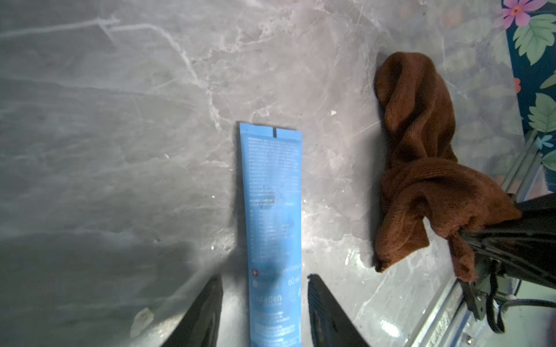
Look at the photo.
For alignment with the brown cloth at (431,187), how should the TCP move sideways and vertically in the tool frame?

4.8 inches to the right and 0.6 inches up

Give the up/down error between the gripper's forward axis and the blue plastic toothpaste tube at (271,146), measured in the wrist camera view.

1.9 inches up

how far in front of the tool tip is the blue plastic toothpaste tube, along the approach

2.0 inches

